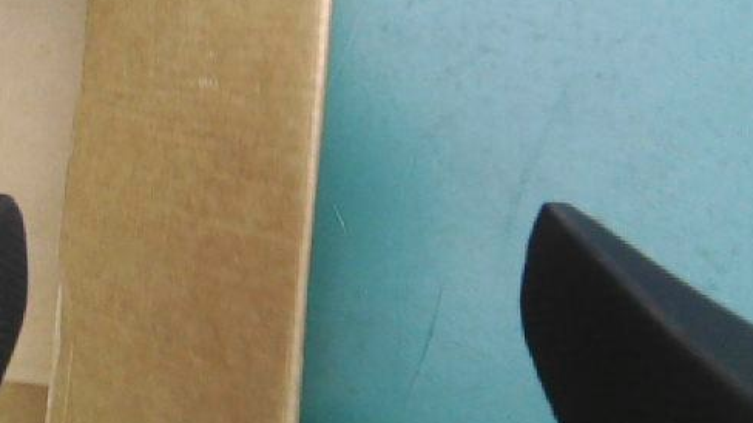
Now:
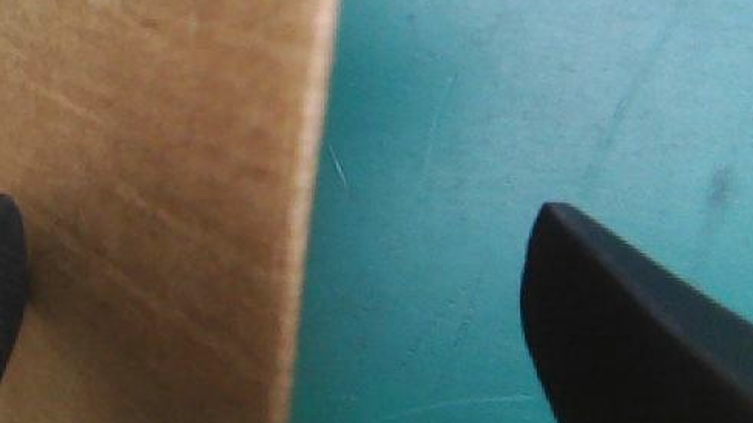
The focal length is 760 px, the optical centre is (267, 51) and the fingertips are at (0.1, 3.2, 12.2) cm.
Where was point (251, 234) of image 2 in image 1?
[290, 176]
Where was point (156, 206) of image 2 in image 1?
[239, 178]
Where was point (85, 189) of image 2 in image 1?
[195, 182]
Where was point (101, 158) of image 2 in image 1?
[205, 163]
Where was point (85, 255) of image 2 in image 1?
[194, 219]
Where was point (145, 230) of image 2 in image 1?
[232, 193]
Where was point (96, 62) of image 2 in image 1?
[203, 116]
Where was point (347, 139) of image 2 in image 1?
[346, 199]
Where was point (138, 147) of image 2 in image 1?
[228, 153]
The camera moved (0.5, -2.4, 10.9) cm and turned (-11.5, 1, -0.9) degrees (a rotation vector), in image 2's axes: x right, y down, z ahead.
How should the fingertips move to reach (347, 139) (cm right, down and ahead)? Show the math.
In image 1: (346, 199)
Lens distortion: small
With the camera's turn undone = (346, 199) rotated by (11.5, -1, 0.9) degrees = (330, 46)
Disparity in y = 46 - 139 = -93 px
Pixels from centre = 46 - 51 = -5 px
Depth = (focal length · move down - pixels from centre · move ahead) / disparity = (760 · (-2.4) - (-5) · 10.9) / (-93) = (-1824 - (-54.5)) / (-93) = -1769.5 / (-93) = 19.0 cm
Right of the camera = (x - centre x) · depth / focal length = (347 - 267) · 19.0 / 760 = 2.0 cm
Down from the camera = (y - centre y) · depth / focal length = (139 - 51) · 19.0 / 760 = 2.2 cm
Offset = (right, down, depth) - fingertips = (2.0, 2.2, 19.0) - (0.1, 3.2, 12.2) = (1.9, -1.0, 6.8) cm
Between the fingers? no
